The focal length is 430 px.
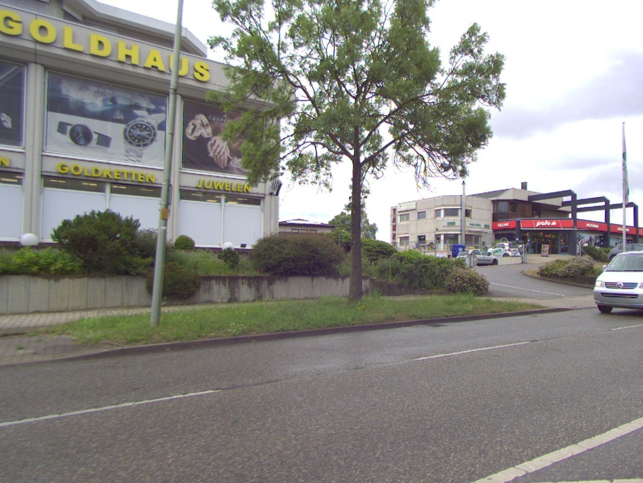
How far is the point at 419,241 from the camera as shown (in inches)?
1749

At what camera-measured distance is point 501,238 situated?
136 ft

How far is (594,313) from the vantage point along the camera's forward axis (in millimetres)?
12061

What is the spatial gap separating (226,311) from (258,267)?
6.94 metres

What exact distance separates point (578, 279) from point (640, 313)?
36.6 feet

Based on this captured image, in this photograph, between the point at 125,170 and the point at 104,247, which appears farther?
the point at 125,170

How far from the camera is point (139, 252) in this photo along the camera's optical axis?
15484 mm

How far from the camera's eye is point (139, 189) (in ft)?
75.7

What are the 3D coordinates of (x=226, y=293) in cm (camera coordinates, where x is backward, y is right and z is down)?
(-1625, -350, 187)

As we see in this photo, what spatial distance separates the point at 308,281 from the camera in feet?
58.8

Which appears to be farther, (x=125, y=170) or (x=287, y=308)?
(x=125, y=170)

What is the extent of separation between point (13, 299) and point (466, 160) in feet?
45.3

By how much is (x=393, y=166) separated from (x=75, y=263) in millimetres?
10715

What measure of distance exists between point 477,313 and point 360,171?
5768 mm

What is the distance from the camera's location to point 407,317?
1124 cm

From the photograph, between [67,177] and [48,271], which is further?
[67,177]

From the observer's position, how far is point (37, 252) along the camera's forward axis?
45.7 ft

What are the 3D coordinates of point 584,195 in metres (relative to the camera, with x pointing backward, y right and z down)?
(-52.01, 32.74, -5.53)

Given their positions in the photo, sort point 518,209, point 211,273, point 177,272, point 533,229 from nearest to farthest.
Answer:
point 177,272
point 211,273
point 533,229
point 518,209

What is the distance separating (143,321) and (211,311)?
5.58ft

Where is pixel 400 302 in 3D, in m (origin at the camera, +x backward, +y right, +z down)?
(-12.58, 2.32, 1.73)

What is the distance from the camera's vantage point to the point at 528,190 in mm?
51850

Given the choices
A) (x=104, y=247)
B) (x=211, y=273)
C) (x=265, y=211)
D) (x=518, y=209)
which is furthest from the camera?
(x=518, y=209)
